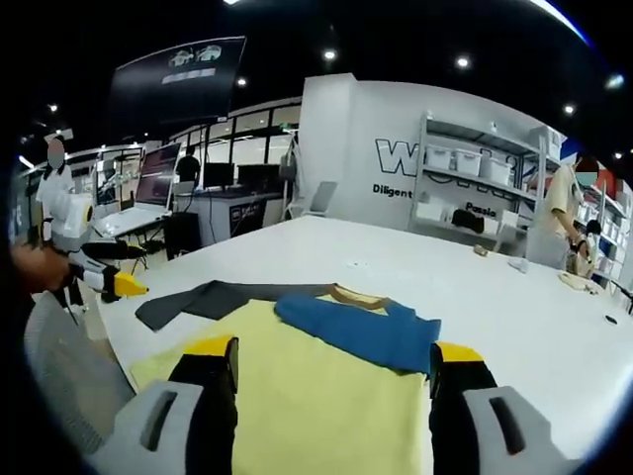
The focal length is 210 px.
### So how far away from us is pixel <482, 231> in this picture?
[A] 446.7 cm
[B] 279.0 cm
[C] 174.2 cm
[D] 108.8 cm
[C]

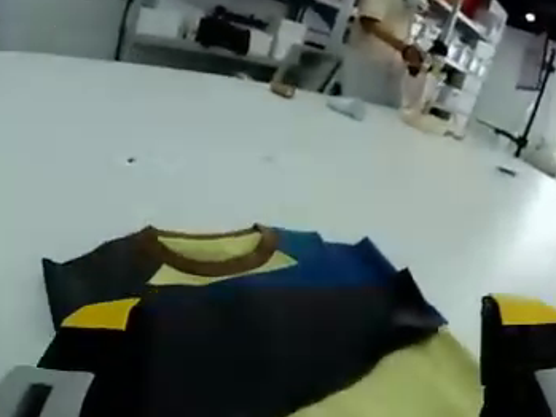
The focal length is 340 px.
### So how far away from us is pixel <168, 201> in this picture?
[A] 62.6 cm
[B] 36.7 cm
[B]

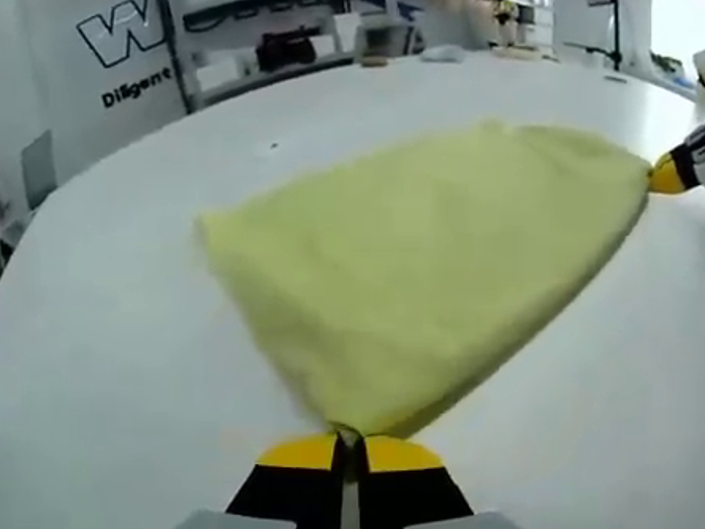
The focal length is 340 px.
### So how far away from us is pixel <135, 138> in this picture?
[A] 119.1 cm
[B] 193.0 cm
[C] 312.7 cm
[B]

